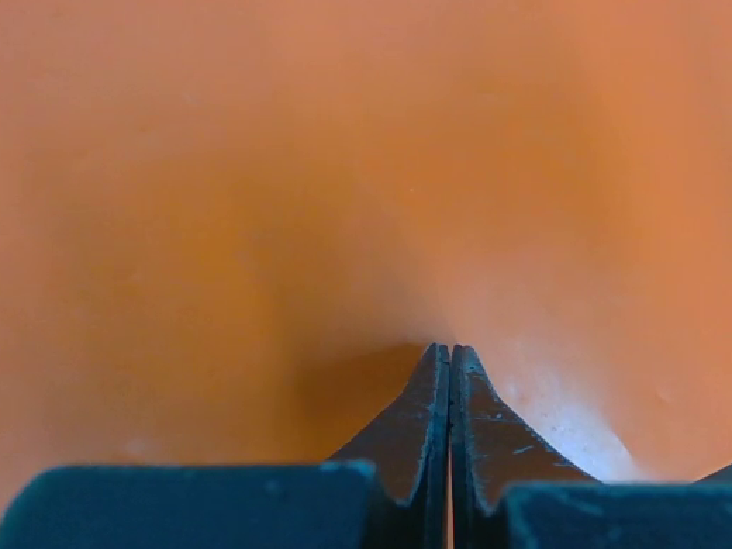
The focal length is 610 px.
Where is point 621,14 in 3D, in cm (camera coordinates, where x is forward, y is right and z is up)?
(17.5, 7.7, 7.8)

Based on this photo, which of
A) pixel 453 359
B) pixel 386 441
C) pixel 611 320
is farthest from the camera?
pixel 611 320

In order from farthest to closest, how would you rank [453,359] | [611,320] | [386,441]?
1. [611,320]
2. [453,359]
3. [386,441]

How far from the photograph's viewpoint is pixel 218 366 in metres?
0.147

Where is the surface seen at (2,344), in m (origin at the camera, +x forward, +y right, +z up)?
(0.146, -0.080, -0.016)

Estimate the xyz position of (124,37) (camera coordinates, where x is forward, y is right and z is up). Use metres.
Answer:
(0.153, -0.056, 0.056)

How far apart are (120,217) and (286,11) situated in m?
0.065

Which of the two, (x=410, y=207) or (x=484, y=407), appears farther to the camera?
(x=410, y=207)

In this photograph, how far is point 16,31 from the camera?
0.501 ft

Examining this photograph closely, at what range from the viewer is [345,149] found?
157 millimetres

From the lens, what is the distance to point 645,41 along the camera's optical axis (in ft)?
0.575

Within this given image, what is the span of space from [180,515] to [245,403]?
4.54 inches

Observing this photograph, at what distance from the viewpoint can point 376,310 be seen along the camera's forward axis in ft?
0.503

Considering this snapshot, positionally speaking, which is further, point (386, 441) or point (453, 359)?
point (453, 359)

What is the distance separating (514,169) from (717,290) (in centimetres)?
7.2

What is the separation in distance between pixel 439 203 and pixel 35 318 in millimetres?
98

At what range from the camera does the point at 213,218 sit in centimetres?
15.1

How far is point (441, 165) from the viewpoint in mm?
161

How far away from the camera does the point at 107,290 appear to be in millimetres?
147

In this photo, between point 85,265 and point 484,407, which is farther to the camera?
point 85,265

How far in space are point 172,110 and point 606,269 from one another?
0.391ft

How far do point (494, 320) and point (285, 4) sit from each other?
9.7cm

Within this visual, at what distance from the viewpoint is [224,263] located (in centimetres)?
15.0
